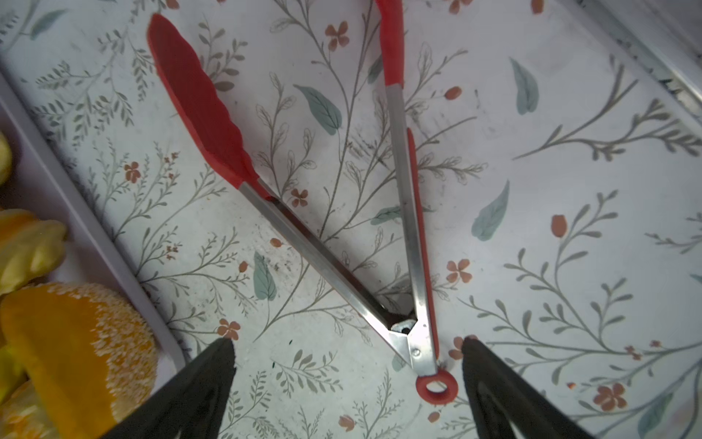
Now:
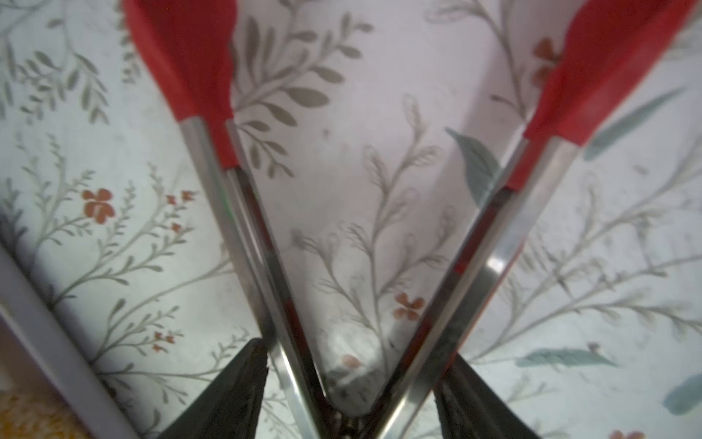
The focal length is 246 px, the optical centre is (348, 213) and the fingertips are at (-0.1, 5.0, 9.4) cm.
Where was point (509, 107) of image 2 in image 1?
[321, 65]
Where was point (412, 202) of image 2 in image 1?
[286, 131]
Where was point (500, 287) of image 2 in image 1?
[346, 173]
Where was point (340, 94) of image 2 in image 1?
[238, 80]
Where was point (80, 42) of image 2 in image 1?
[118, 86]
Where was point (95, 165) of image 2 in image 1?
[129, 149]
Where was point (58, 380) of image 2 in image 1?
[123, 283]
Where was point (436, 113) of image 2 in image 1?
[287, 78]
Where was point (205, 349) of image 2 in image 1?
[195, 252]
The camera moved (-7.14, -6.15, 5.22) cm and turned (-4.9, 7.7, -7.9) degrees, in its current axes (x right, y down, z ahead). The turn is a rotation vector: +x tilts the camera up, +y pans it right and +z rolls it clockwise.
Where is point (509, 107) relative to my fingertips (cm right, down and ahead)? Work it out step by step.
Same point in image 1: (321, 65)
Lens distortion: small
Corrected for the turn = (321, 65) rotated by (4.9, -7.7, 7.9) degrees = (308, 27)
Shift in x = 308 − 509 = -201 px
Pixels from centre = 308 − 348 = -40 px
Depth = (focal length × move right − pixels from centre × move ahead) ÷ shift = (246 × (-7.14) − (-40) × 5.22) ÷ (-201) = (-1756.44 − (-208.8)) ÷ (-201) = -1547.64 ÷ (-201) = 7.7 cm
Right of the camera ≈ 5.0 cm
Down from the camera ≈ -3.1 cm
From the fingertips = (right, down, depth) − fingertips = (5.0, -3.1, 7.7) − (-0.1, 5.0, 9.4) = (5.1, -8.1, -1.7) cm
Between the fingers? no
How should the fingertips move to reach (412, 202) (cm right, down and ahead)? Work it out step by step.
Same point in image 1: (286, 131)
Lens distortion: small
Corrected for the turn = (286, 131) rotated by (4.9, -7.7, 7.9) degrees = (261, 92)
Shift in x = 261 − 412 = -151 px
Pixels from centre = 261 − 348 = -87 px
Depth = (focal length × move right − pixels from centre × move ahead) ÷ shift = (246 × (-7.14) − (-87) × 5.22) ÷ (-151) = (-1756.44 − (-454.14)) ÷ (-151) = -1302.3 ÷ (-151) = 8.6 cm
Right of the camera = (x − centre x) × depth ÷ focal length = (412 − 348) × 8.6 ÷ 246 = 2.2 cm
Down from the camera = (y − centre y) × depth ÷ focal length = (202 − 213) × 8.6 ÷ 246 = -0.4 cm
From the fingertips = (right, down, depth) − fingertips = (2.2, -0.4, 8.6) − (-0.1, 5.0, 9.4) = (2.3, -5.4, -0.8) cm
Between the fingers? no
